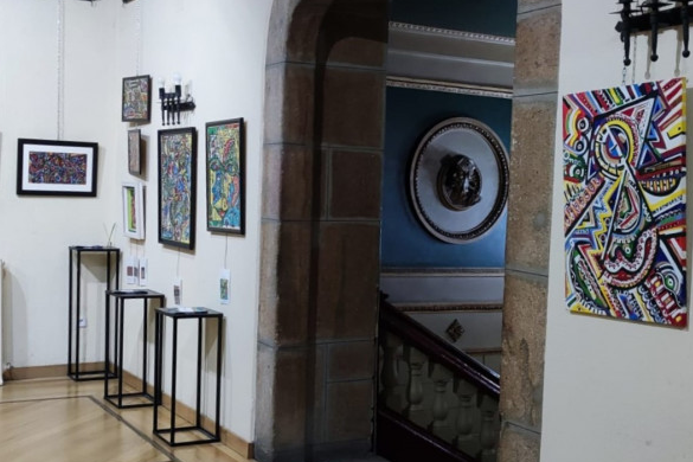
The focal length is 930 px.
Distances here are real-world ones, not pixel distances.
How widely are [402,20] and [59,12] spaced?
2.60 meters

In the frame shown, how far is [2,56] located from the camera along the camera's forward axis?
6.89m

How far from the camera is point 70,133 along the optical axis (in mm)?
7178

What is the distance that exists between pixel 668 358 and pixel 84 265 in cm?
546

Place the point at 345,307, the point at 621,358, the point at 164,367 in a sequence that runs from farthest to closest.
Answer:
1. the point at 164,367
2. the point at 345,307
3. the point at 621,358

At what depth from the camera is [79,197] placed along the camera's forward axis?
7205 mm

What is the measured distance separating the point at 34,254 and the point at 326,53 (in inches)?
129

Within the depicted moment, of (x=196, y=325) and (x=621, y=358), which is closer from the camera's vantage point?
(x=621, y=358)

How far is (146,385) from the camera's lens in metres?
6.51

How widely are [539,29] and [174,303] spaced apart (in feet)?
12.0

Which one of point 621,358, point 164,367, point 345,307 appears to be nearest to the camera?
point 621,358

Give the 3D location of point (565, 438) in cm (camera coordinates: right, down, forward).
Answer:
(71, 67, 298)

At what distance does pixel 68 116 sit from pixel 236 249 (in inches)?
101

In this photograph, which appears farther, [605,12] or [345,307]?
[345,307]

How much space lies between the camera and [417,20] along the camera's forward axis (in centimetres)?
732

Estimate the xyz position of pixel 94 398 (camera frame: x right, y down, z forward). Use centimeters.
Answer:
(-178, 118, 650)

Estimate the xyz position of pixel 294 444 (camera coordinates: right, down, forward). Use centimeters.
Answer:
(-28, 115, 495)

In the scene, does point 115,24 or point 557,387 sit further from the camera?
point 115,24

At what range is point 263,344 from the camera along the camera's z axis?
196 inches

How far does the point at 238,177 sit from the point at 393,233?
7.63 ft

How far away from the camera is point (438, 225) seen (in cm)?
752

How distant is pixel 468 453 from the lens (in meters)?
5.45

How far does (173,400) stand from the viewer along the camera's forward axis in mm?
5057
